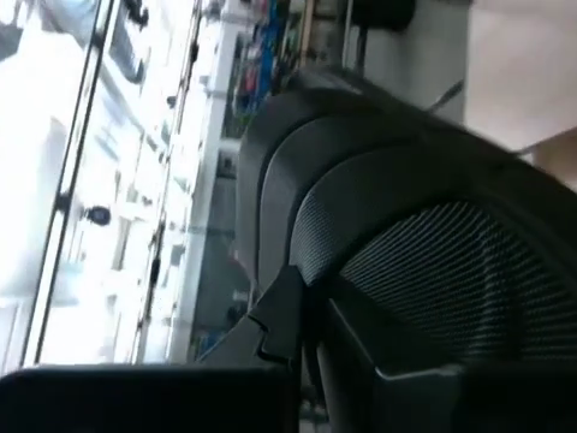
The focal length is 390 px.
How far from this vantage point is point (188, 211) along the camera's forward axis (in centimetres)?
402.1

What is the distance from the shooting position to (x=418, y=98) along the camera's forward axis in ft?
9.733

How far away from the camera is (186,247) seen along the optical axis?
3946 mm

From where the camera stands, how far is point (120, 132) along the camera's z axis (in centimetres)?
381.8

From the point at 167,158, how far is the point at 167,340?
72.98 inches

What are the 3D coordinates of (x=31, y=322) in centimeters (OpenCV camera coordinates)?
(-165.7, 68.7, 244.5)

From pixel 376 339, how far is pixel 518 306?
0.051 metres

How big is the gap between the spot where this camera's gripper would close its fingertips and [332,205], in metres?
0.024

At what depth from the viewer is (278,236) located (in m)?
0.132

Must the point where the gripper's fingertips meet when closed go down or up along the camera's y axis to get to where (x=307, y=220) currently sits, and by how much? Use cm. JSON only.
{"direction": "up", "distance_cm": 1.9}

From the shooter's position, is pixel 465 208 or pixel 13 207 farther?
pixel 13 207

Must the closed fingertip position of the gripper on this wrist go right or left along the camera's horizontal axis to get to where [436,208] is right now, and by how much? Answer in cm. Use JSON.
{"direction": "right", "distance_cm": 3.1}

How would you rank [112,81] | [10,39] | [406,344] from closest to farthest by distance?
[406,344] < [10,39] < [112,81]

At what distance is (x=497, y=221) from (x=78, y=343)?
417.3 centimetres

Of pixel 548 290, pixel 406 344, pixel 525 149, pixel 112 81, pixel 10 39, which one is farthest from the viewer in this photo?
pixel 112 81

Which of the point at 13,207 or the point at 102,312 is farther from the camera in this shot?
the point at 102,312

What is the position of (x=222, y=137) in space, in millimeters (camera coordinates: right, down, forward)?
(-693, -830, 4103)

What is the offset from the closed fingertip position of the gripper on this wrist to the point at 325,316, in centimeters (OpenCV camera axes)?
(0.0, 0.1, -2.6)

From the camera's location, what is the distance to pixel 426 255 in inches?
4.14

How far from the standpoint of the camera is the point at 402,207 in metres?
0.102

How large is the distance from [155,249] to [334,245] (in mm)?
4068

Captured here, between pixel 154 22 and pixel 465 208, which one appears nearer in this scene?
pixel 465 208

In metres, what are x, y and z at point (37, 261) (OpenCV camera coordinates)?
(-1.651, 0.297, 2.504)

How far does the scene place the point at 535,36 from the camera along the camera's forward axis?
0.332 metres

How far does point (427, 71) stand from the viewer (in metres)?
2.882

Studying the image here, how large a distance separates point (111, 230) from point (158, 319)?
1000 mm

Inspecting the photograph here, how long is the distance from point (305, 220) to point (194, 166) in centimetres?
405.3
